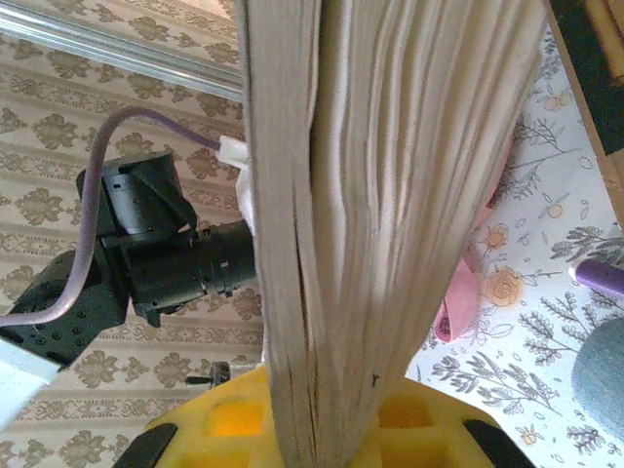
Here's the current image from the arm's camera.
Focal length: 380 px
Q1. I wonder if the spot at pixel (586, 308) is further away from the camera than the spot at pixel (218, 27).
A1. no

Q2. Please give distance of the spot at pixel (586, 308) from the spot at pixel (190, 255).
A2. 10.8 in

Q3. Okay, the spot at pixel (190, 255) versus the spot at pixel (153, 93): which one's closer to the camera?
A3. the spot at pixel (190, 255)

Q4. Which of the spot at pixel (236, 130) and the spot at pixel (1, 239) is at the front, depth-wise?
A4. the spot at pixel (1, 239)

Q5. Any idea how far the spot at pixel (64, 218) is from the spot at pixel (153, 93)?
A5. 11.9 in

Q6. What is the depth value of the spot at pixel (64, 218)?
A6. 27.3 in

Q7. How far are the spot at pixel (218, 27) and the spot at pixel (236, 130) from each other?
A7. 8.6 in

